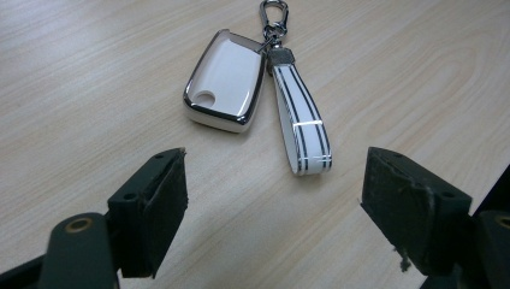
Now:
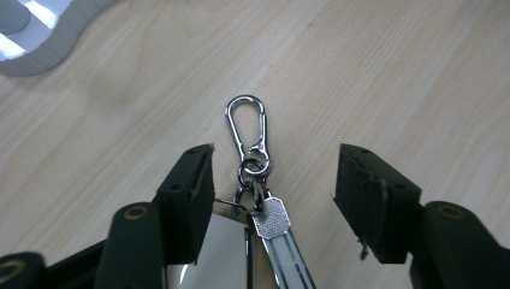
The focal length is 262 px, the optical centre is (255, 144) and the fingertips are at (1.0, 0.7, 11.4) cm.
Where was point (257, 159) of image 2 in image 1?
[277, 30]
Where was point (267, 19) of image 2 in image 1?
out of view
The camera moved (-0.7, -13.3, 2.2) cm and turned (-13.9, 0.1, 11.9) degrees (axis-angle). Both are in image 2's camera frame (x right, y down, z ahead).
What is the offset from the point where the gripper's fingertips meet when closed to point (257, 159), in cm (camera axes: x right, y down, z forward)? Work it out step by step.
Same point in image 1: (277, 30)
Lens distortion: small
Without the rotation = (277, 30) rotated by (13.9, -0.1, -11.9) degrees = (245, -59)
Disparity in y = -59 − 159 = -218 px
Pixels from centre = -59 − 144 = -203 px
Depth = (focal length × move down − pixels from centre × move ahead) / disparity = (262 × (-13.3) − (-203) × 2.2) / (-218) = (-3484.6 − (-446.6)) / (-218) = -3038 / (-218) = 13.9 cm
Right of the camera = (x − centre x) × depth / focal length = (257 − 255) × 13.9 / 262 = 0.1 cm
Down from the camera = (y − centre y) × depth / focal length = (159 − 144) × 13.9 / 262 = 0.8 cm
Offset = (right, down, depth) − fingertips = (0.1, 0.8, 13.9) − (1.0, 0.7, 11.4) = (-0.9, 0.1, 2.5) cm
Between the fingers? no
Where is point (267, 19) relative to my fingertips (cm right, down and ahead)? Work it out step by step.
Same point in image 1: out of view, so can't triangulate
Estimated depth ≈ 16.3 cm
Right of the camera = (x − centre x) × depth / focal length = (267 − 255) × 16.3 / 262 = 0.7 cm
Down from the camera = (y − centre y) × depth / focal length = (19 − 144) × 16.3 / 262 = -7.8 cm
Offset = (right, down, depth) − fingertips = (0.7, -7.8, 16.3) − (1.0, 0.7, 11.4) = (-0.3, -8.5, 4.9) cm
Between the fingers? no
